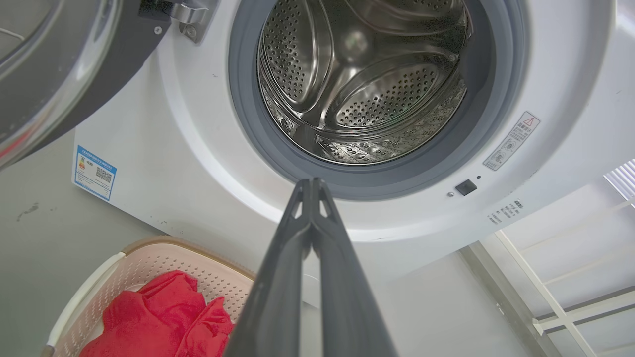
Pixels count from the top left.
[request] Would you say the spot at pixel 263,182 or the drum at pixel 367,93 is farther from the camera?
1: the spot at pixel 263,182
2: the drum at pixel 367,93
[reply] 2: the drum at pixel 367,93
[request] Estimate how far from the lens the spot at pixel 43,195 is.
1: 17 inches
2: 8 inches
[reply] 1: 17 inches
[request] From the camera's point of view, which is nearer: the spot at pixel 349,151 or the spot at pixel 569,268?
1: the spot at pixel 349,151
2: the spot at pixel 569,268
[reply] 1: the spot at pixel 349,151
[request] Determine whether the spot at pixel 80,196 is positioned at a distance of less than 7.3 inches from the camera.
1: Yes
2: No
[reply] 2: No
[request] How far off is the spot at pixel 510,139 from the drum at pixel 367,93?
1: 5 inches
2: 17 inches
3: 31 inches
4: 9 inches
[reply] 2: 17 inches
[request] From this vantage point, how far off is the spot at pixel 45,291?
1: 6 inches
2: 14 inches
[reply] 2: 14 inches
